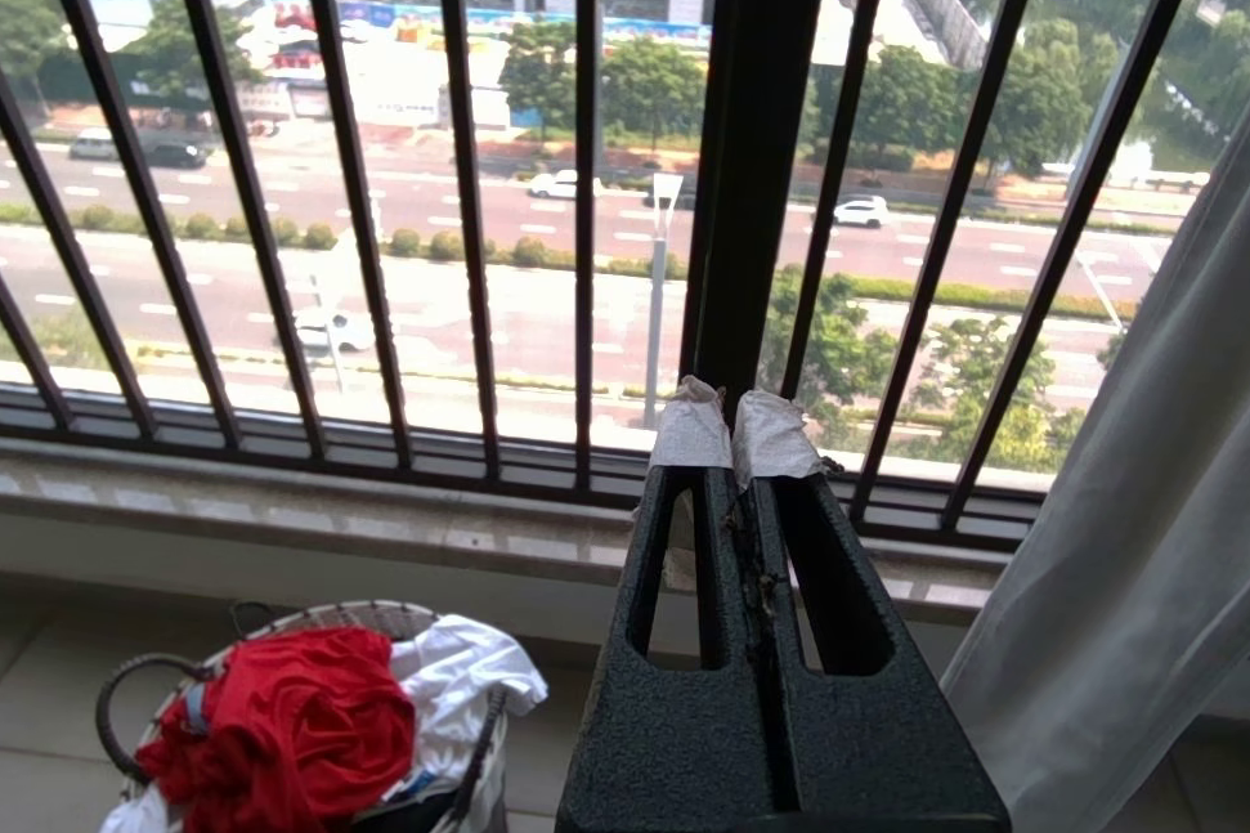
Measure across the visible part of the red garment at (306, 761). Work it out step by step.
Real span ≈ 18.0 cm
Endpoints: (225, 669), (353, 814)
Span in the image = √((353 − 225)² + (814 − 669)²) = 193 px
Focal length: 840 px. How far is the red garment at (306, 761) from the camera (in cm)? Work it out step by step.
Distance = focal length × real span / span in the image = 840 × 18.0 / 193 = 78.3 cm
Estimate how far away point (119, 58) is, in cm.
86.5
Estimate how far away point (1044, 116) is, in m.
0.80
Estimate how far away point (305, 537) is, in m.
1.16
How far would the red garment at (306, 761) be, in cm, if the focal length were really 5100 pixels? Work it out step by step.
Distance = focal length × real span / span in the image = 5100 × 18.0 / 193 = 475.6 cm
